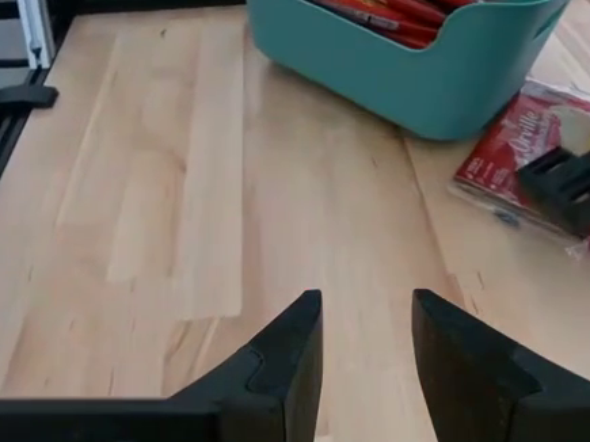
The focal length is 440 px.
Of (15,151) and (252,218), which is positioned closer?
(252,218)

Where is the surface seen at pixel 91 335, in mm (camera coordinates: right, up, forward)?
(-125, -71, 279)

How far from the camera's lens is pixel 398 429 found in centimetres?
23.0

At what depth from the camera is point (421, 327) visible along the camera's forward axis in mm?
94

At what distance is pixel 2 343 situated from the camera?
11.05 inches

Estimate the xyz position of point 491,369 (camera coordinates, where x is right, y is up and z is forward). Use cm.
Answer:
(3.0, -2.2, 6.3)

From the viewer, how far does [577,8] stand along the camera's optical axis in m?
0.50

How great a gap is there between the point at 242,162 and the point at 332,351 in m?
0.18

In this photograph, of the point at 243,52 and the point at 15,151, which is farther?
the point at 243,52

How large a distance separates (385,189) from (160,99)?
23.4 centimetres

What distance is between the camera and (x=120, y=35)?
50.3 cm

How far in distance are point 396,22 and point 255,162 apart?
6.12 inches

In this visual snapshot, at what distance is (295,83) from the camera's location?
0.43 metres

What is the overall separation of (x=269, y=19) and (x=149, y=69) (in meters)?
0.15

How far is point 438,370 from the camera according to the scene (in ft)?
0.28

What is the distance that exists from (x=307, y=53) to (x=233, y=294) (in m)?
0.21

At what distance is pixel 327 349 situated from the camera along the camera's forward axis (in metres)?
0.26

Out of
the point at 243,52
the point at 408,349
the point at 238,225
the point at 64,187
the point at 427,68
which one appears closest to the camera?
the point at 408,349

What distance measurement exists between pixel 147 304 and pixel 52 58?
328mm

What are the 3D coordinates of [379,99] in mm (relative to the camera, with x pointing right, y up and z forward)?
(67, 95, 342)

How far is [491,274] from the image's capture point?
0.935 feet

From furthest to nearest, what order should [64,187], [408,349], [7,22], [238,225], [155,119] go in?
[7,22]
[155,119]
[64,187]
[238,225]
[408,349]
